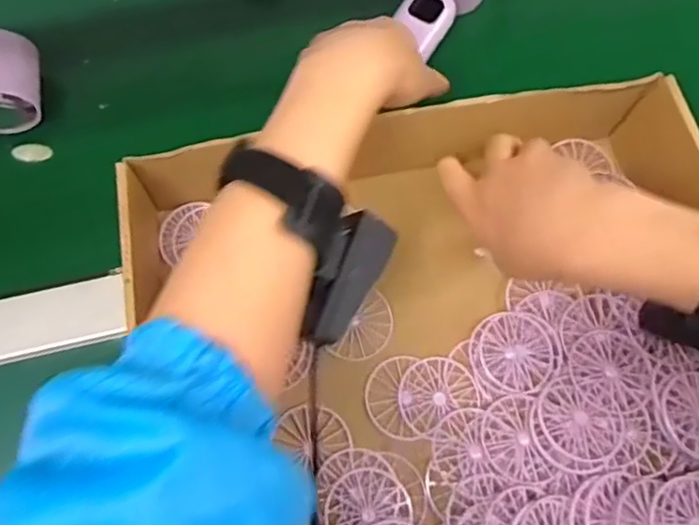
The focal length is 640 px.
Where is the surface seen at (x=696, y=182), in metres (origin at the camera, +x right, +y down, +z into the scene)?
(0.209, -0.050, 0.391)

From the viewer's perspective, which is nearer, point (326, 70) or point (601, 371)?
point (326, 70)

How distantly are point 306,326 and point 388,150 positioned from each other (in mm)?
135

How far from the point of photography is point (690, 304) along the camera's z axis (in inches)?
11.76

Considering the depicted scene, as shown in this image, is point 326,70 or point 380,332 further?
point 380,332

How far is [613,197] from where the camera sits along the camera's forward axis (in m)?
0.321

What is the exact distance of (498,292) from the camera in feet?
1.431

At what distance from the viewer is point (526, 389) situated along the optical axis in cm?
40.6

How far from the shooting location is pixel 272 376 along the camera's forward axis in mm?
262

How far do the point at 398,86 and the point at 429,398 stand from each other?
0.631 feet

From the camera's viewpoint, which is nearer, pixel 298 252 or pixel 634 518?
pixel 298 252

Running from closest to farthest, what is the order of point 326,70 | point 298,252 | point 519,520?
point 298,252 → point 326,70 → point 519,520

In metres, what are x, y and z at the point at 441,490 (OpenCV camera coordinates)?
(0.054, 0.134, 0.395)

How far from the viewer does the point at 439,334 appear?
43.6 cm

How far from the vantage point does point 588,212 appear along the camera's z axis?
0.325 meters

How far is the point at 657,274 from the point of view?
306 mm

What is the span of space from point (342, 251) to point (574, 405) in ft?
0.608

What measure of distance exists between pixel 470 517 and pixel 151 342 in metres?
0.226

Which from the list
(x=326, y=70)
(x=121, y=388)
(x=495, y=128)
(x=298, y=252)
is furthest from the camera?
(x=495, y=128)

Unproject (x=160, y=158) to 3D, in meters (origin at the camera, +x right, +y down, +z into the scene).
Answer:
(-0.118, -0.065, 0.387)

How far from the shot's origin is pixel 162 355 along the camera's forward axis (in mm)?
239

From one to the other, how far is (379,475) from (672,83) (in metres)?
0.301

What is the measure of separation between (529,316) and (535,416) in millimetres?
63
